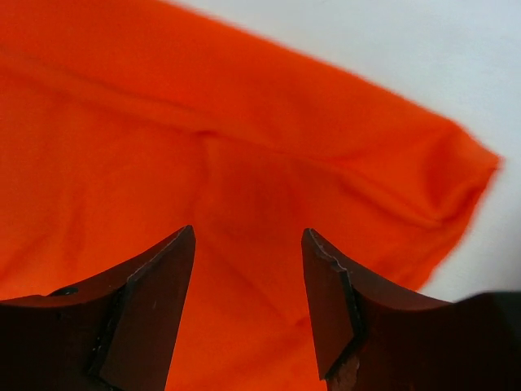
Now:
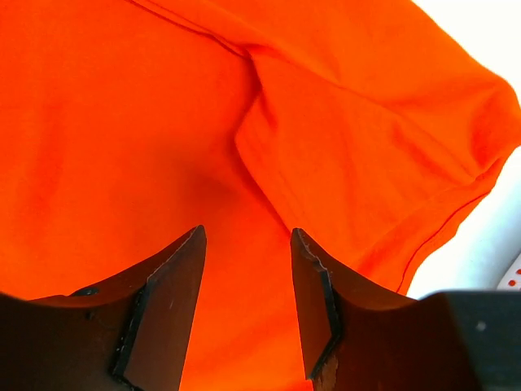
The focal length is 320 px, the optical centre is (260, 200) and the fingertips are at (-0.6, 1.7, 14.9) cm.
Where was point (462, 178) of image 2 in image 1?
[426, 224]
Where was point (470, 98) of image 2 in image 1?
[417, 143]
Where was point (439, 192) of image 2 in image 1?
[404, 238]
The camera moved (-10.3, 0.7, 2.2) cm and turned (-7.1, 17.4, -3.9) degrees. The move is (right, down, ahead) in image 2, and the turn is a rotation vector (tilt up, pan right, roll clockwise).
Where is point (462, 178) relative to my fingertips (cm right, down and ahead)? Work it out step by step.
In image 1: (426, 224)
Lens distortion: small
Corrected for the turn = (426, 224) rotated by (7.1, -17.4, 3.9) degrees = (316, 191)
Shift in x = 316 - 462 = -146 px
Pixels from centre = 316 - 260 = 56 px
Depth = (focal length * move right - pixels from centre * move ahead) / shift = (320 * (-10.3) - 56 * 2.2) / (-146) = (-3296 - 123.2) / (-146) = -3419.2 / (-146) = 23.4 cm
Right of the camera: about 15.0 cm
Down from the camera: about -1.6 cm
From the fingertips = (right, down, depth) - fingertips = (15.0, -1.6, 23.4) - (-0.6, 1.7, 14.9) = (15.6, -3.3, 8.5) cm
Between the fingers? no
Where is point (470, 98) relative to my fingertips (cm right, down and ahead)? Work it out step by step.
In image 1: (417, 143)
Lens distortion: small
Corrected for the turn = (417, 143) rotated by (7.1, -17.4, 3.9) degrees = (316, 115)
Shift in x = 316 - 470 = -154 px
Pixels from centre = 316 - 260 = 56 px
Depth = (focal length * move right - pixels from centre * move ahead) / shift = (320 * (-10.3) - 56 * 2.2) / (-154) = (-3296 - 123.2) / (-154) = -3419.2 / (-154) = 22.2 cm
Right of the camera = (x - centre x) * depth / focal length = (470 - 260) * 22.2 / 320 = 14.6 cm
Down from the camera = (y - centre y) * depth / focal length = (98 - 200) * 22.2 / 320 = -7.1 cm
From the fingertips = (right, down, depth) - fingertips = (14.6, -7.1, 22.2) - (-0.6, 1.7, 14.9) = (15.2, -8.8, 7.3) cm
Between the fingers? no
